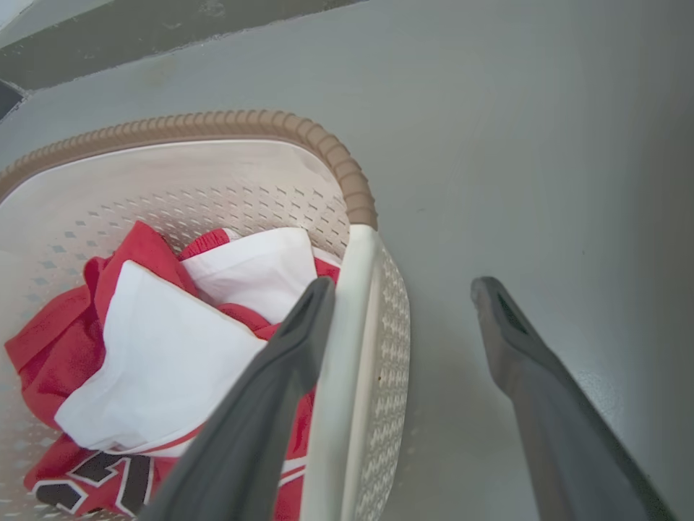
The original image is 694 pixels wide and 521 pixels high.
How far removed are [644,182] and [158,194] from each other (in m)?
0.308

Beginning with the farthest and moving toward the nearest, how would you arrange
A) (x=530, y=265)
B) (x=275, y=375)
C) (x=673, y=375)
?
1. (x=530, y=265)
2. (x=673, y=375)
3. (x=275, y=375)

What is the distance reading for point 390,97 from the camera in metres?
0.293

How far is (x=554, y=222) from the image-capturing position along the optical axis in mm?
216

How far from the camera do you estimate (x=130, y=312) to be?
0.802 ft

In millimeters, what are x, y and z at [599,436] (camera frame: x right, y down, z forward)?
(44, 31, 57)

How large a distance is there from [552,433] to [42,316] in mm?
317

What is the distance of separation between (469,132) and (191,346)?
0.795ft

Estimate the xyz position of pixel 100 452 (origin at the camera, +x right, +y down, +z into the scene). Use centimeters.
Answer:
(-16.4, 12.8, 25.2)

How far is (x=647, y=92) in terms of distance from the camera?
0.674 feet

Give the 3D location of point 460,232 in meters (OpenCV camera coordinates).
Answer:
(0.080, -0.020, 0.241)

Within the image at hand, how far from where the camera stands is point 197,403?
0.229 metres

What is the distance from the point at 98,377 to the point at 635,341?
13.28 inches

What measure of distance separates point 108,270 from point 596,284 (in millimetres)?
314

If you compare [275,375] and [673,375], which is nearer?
[275,375]

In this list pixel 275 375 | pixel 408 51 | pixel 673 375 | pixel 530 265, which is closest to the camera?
pixel 275 375

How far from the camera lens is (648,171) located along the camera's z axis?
195 millimetres

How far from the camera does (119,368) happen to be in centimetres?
24.6

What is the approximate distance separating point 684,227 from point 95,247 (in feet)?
1.256

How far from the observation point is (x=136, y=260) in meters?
0.250

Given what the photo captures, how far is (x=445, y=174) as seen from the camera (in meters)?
0.256

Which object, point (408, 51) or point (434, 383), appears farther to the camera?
point (408, 51)

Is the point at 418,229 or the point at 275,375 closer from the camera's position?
the point at 275,375
